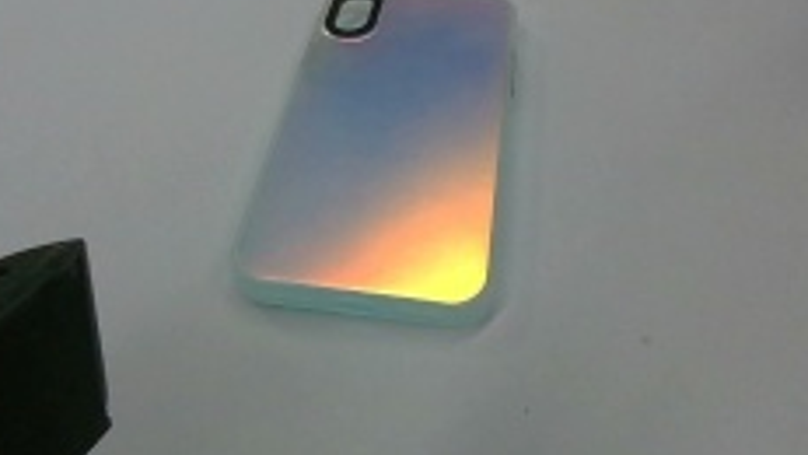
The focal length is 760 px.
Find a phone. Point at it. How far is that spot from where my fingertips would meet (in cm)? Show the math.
Where the fingertips would meet: at (474, 261), depth ~ 11.4 cm
Phone: at (386, 152), depth ~ 25.0 cm
Forward = object depth - fingertip depth = 25.0 - 11.4 = 13.6 cm
Right of the fingertips ~ -1.7 cm
Down from the fingertips ~ -2.7 cm
Straight-line distance = sqrt(forward**2 + right**2 + down**2) = sqrt(13.6**2 + (-1.7)**2 + (-2.7)**2) = 14.0 cm
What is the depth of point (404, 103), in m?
0.267
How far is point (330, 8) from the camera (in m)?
0.299
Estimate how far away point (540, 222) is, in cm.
23.3
